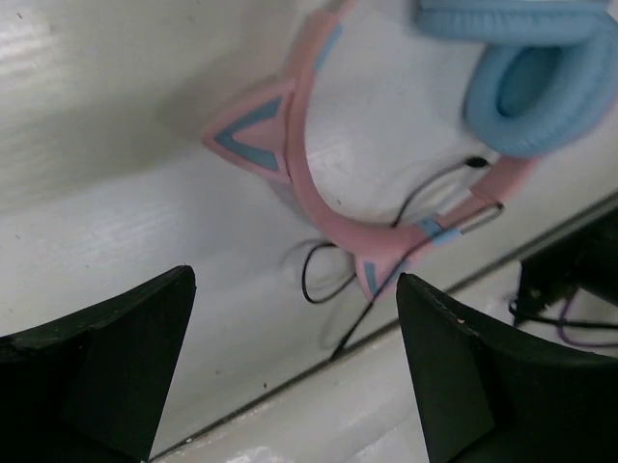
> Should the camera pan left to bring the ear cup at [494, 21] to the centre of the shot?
no
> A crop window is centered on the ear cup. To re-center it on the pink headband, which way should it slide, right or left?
left
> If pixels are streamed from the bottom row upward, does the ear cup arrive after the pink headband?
yes
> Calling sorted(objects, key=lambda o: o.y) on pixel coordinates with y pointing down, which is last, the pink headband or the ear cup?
the pink headband
